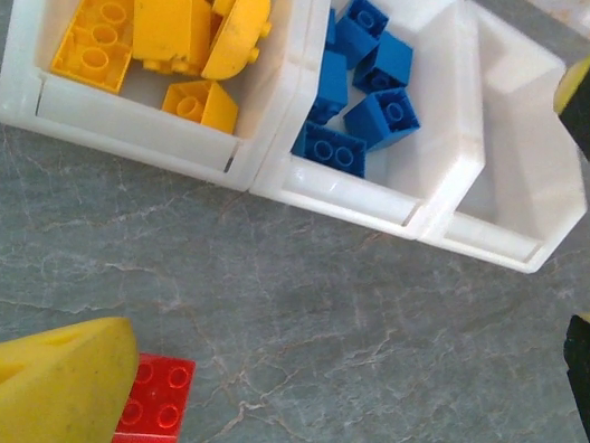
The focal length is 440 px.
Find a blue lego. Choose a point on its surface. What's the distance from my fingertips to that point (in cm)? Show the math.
Where the fingertips would meet: at (347, 338), depth ≈ 9.4 cm
Blue lego: at (386, 68), depth ≈ 32.6 cm
Ahead = object depth - fingertip depth = 32.6 - 9.4 = 23.2 cm
Right of the fingertips ≈ 3.1 cm
Down from the fingertips ≈ -11.4 cm
Total distance = sqrt(ahead^2 + right^2 + down^2) = sqrt(23.2^2 + 3.1^2 + (-11.4)^2) = 26.0 cm
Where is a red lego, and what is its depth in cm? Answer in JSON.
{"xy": [152, 415], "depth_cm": 19.3}
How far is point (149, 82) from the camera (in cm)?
25.9
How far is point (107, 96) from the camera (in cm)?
20.4
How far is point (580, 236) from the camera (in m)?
0.453
